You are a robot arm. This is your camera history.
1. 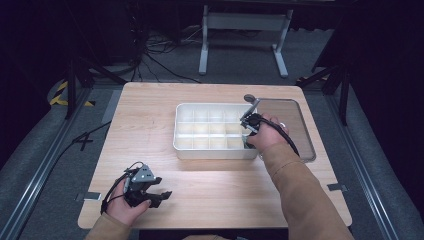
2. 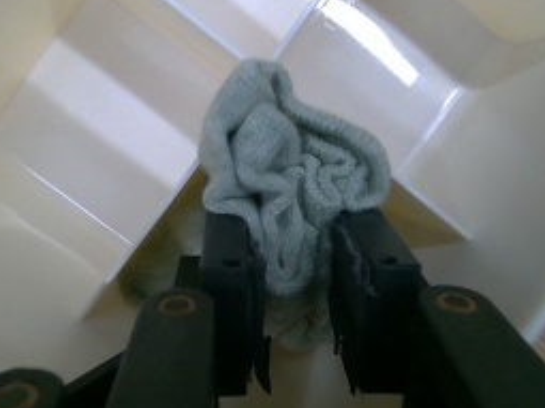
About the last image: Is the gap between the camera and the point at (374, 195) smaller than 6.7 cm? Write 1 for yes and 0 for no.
0
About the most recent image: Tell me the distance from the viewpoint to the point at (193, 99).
The estimated depth of the point at (193, 99) from the camera is 13.9 cm.
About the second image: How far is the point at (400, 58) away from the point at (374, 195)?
The vector from the point at (400, 58) to the point at (374, 195) has a length of 6.9 cm.
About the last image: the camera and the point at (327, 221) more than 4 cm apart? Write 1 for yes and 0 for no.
1
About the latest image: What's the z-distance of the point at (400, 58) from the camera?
The z-distance from the camera to the point at (400, 58) is 14.4 cm.
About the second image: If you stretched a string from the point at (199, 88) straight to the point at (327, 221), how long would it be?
The Euclidean distance from the point at (199, 88) to the point at (327, 221) measures 6.9 cm.
